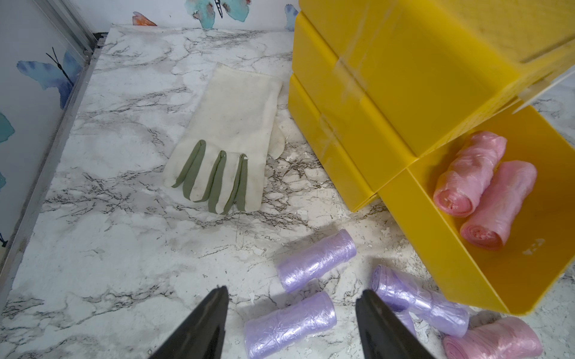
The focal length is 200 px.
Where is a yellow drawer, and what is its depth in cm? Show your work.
Location: (354, 190)
Edges: (289, 93), (365, 204)
Size in the image = √((365 - 289)² + (204 - 93)²) = 135 px
Real size ≈ 19.5 cm
Distance from the camera = focal length × real size / size in the image = 200 × 19.5 / 135 = 28.9 cm
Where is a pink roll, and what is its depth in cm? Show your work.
Location: (462, 185)
Edges: (447, 213), (489, 132)
Size in the image = √((489 - 447)² + (213 - 132)²) = 91 px
Real size ≈ 10.3 cm
Distance from the camera = focal length × real size / size in the image = 200 × 10.3 / 91 = 22.6 cm
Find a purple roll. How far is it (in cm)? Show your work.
Location: (280, 328)
Edges: (245, 343), (334, 307)
Size in the image = √((334 - 245)² + (343 - 307)²) = 96 px
Real size ≈ 10.2 cm
Distance from the camera = focal length × real size / size in the image = 200 × 10.2 / 96 = 21.2 cm
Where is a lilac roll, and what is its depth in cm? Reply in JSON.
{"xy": [396, 287], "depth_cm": 24.0}
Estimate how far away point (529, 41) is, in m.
0.113
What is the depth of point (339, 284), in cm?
26.7
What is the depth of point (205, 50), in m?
0.406
